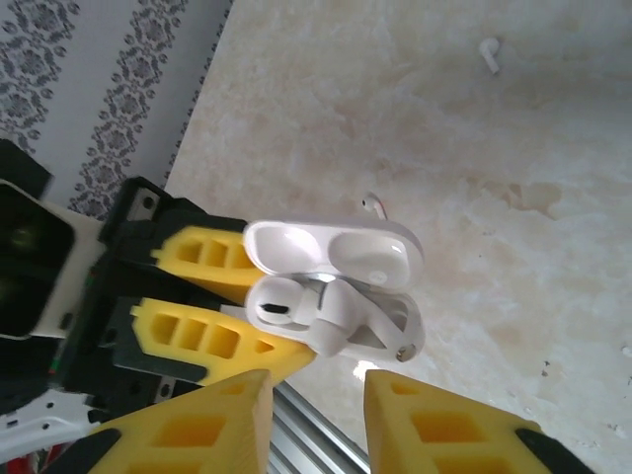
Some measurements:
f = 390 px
Moving a pointer leftward across the image, is the earbud at <490, 44> reached after the lid at <378, 254>?
No.
In a NumPy image array indexed as img[row, col] with row 0 at the top, is the row index of the earbud at <490, 44> smaller than that of the lid at <378, 254>?
Yes.
Would pushing the lid at <378, 254> away from the earbud at <490, 44> send it rightward in this image?
No.
With depth measured from the camera, does `depth(the earbud at <490, 44>) > depth(the lid at <378, 254>)` hold?
Yes.
